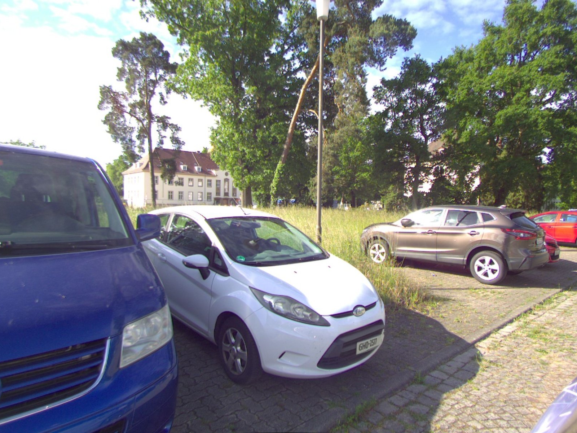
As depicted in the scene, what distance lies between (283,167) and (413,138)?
1264 centimetres

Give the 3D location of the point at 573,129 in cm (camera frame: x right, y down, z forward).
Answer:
(2955, -871, 3720)

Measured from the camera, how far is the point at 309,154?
104 feet

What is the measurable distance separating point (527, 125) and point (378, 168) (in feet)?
52.6

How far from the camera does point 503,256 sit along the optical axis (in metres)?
7.33

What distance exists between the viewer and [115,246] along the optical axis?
215 centimetres

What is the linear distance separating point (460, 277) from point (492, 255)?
827mm

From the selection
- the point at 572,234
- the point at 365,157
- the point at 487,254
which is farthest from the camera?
the point at 365,157

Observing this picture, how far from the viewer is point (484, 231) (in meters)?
7.51

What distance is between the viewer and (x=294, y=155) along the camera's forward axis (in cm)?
3376

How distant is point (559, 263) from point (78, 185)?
11810 mm

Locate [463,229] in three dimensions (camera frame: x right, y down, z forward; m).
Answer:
(3.82, 0.27, 7.85)

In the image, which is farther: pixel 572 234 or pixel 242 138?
pixel 242 138

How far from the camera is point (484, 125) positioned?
148 ft

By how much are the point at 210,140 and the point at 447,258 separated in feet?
102

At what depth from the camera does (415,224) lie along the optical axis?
8.72 metres

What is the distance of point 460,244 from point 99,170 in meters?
7.40

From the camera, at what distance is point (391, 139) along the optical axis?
37.8 metres

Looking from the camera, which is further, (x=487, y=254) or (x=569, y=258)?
(x=569, y=258)

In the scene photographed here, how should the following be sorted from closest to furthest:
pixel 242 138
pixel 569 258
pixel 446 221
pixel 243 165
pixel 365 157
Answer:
pixel 446 221
pixel 569 258
pixel 242 138
pixel 243 165
pixel 365 157

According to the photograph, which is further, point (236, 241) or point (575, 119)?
point (575, 119)

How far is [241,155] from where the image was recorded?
3505 centimetres

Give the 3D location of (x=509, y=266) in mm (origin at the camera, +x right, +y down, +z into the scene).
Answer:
(4460, 978, 7273)
